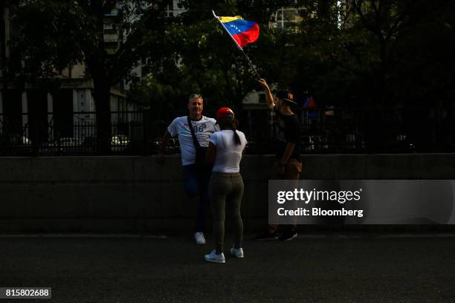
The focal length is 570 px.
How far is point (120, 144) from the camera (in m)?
8.742
